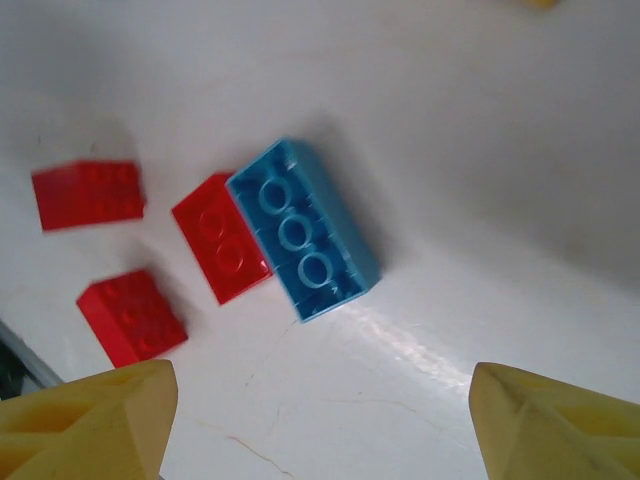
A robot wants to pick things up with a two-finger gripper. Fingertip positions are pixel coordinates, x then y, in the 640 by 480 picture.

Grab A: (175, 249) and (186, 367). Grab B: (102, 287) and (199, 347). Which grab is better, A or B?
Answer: B

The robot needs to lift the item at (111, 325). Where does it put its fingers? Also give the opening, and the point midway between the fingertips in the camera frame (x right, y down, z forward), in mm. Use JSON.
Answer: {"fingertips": [[118, 248], [177, 377]], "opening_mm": 77, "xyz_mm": [-92, 39, 211]}

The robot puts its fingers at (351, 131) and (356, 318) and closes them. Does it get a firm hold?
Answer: No

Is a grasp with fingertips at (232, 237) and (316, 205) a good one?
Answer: No

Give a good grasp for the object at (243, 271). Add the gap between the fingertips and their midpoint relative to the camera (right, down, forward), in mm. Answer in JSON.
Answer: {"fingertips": [[278, 127], [285, 300]], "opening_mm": 74, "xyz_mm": [-15, -10, 168]}

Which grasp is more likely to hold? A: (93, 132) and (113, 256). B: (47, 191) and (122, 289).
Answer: A

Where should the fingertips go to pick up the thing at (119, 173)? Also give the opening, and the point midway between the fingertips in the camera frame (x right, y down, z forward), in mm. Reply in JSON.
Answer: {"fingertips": [[95, 145], [115, 243]], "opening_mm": 53, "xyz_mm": [-115, -24, 211]}

